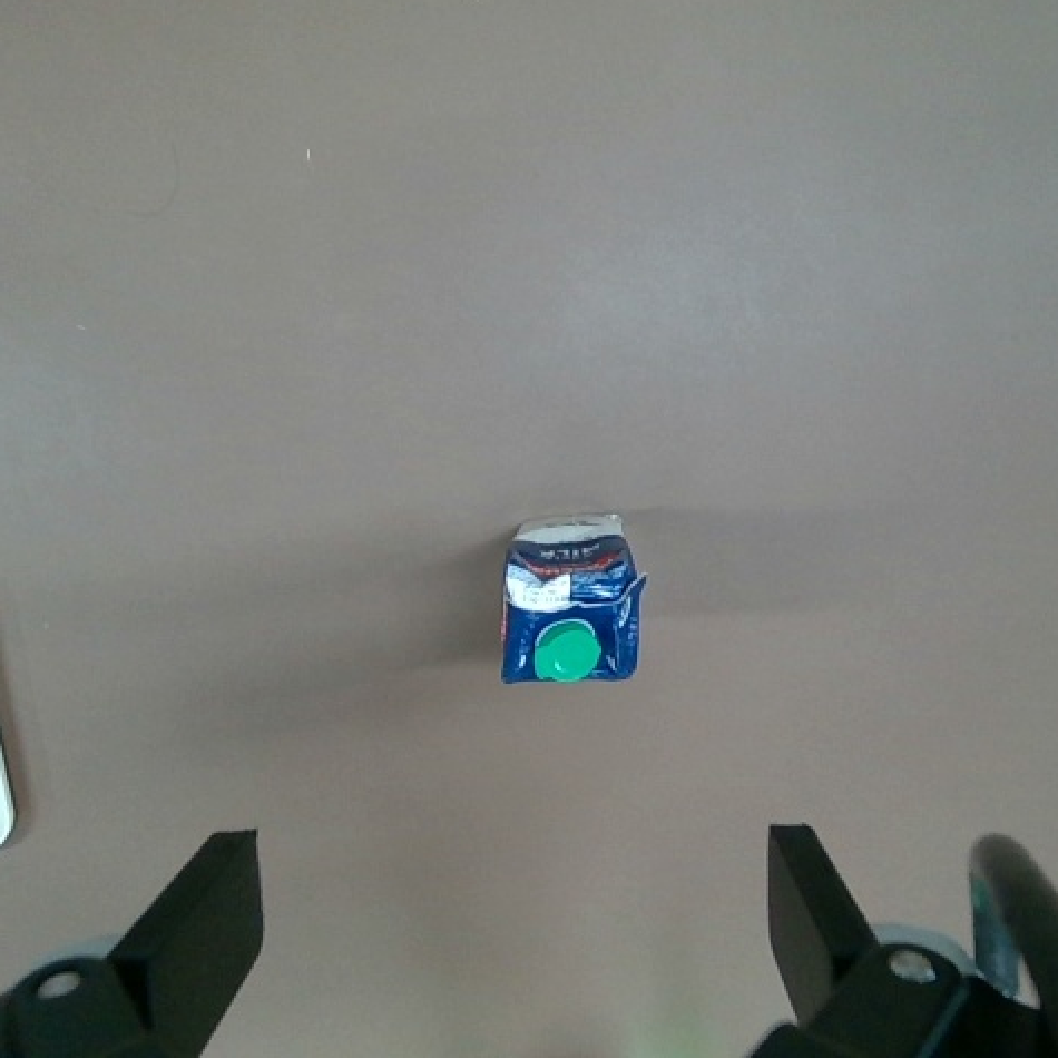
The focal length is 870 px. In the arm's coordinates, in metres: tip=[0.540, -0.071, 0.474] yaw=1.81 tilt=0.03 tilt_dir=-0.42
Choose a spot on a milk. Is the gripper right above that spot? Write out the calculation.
Milk: pixel (569, 609)
Spot straight below the gripper: (555, 557)
Offset right in the image ≈ 0.008 m
Offset up in the image ≈ -0.022 m
Image right, in the arm's axes = (cos(yaw), sin(yaw)) = (cos(1.81), sin(1.81)) = (-0.237, 0.972)
Image up, in the arm's axes = (-sin(yaw), cos(yaw)) = (-0.972, -0.237)
Move = offset right × image right + offset up × image up = 0.008 × (-0.237, 0.972) + (-0.022) × (-0.972, -0.237) = (0.019, 0.013) m
New position = tip + move = (0.540, -0.071) + (0.019, 0.013) = (0.559, -0.058) m
Distance to move = √(0.019² + 0.013²) = 0.023 m
Lined up (within 0.02 m)? 0.023 ≥ 0.02, so no
